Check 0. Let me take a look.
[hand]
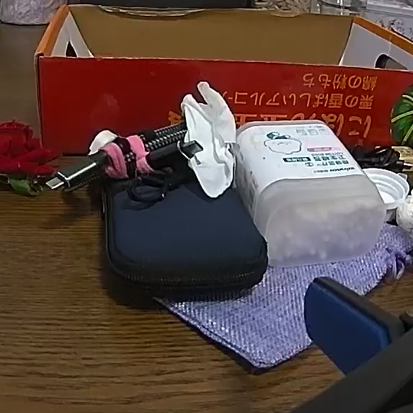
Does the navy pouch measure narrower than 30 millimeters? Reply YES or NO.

NO

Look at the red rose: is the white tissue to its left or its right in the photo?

right

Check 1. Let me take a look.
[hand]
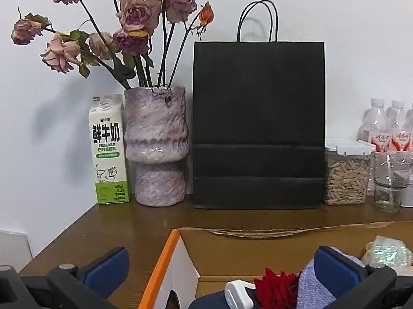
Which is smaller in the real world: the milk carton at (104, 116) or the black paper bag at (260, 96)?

milk carton

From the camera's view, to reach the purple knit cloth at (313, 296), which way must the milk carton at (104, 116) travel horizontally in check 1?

right

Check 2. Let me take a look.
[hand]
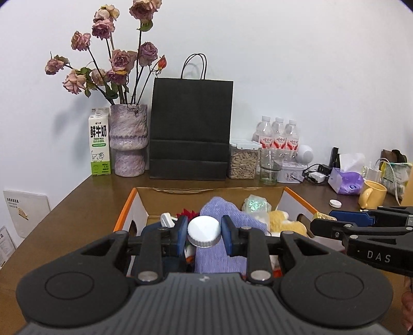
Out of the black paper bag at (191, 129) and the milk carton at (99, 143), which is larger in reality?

black paper bag

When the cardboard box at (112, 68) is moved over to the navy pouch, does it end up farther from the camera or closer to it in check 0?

closer

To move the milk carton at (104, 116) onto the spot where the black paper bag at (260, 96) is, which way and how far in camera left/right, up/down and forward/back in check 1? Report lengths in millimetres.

309 right, 23 up, 34 back

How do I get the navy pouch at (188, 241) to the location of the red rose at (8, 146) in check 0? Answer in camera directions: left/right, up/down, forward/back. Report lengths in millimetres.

99 left, 41 up, 88 forward

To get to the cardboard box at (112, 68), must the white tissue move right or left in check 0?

left

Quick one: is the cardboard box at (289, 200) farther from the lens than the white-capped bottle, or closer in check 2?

farther

